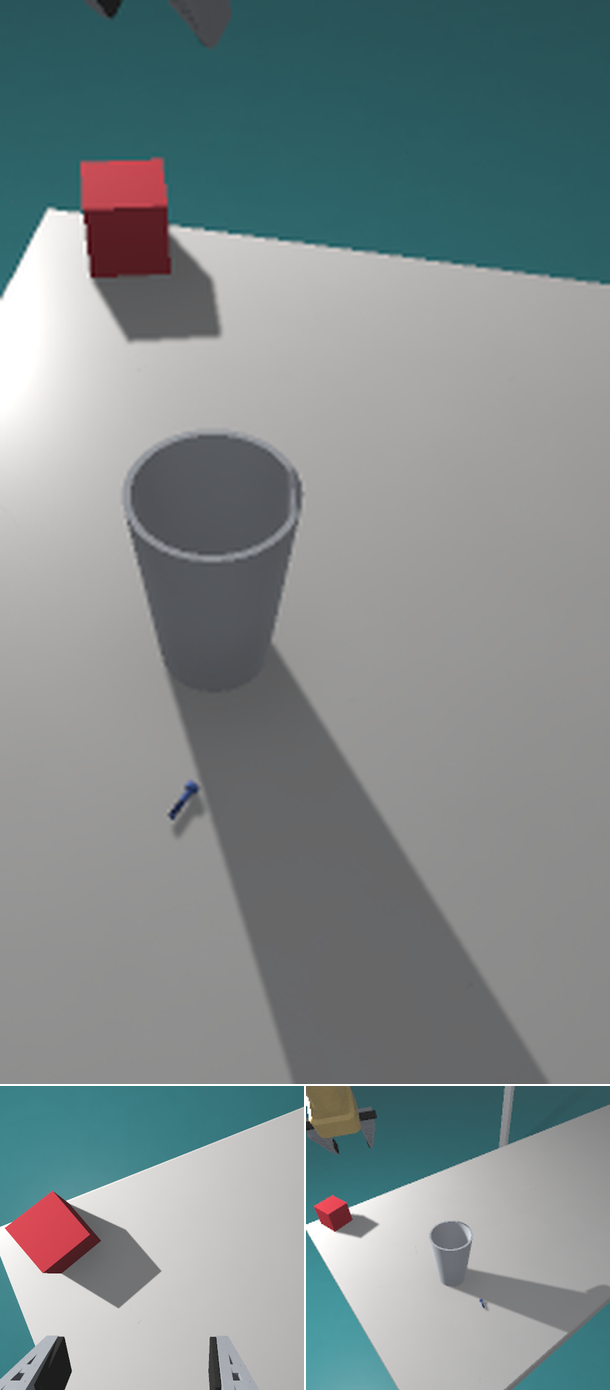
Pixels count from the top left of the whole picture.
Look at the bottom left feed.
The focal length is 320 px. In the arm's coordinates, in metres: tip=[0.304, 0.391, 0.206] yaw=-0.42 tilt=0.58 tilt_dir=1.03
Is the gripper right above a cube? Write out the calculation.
Cube: pixel (53, 1234)
Going straight down, the gripper lands at: (154, 1304)
Error right in the image ≈ -0.080 m
Error up in the image ≈ 0.059 m
Image right, in the arm's axes = (cos(yaw), sin(yaw)) = (cos(-0.42), sin(-0.42)) = (0.913, -0.408)
Image up, in the arm's axes = (-sin(yaw), cos(yaw)) = (0.408, 0.913)
Move = error right × image right + error up × image up = -0.080 × (0.913, -0.408) + 0.059 × (0.408, 0.913) = (-0.049, 0.087) m
Target = tip + move = (0.304, 0.391) + (-0.049, 0.087) = (0.255, 0.478) m
Length of the move = √((-0.049)² + 0.087²) = 0.100 m
Lined up (within 0.02 m)? 0.100 ≥ 0.02, so no
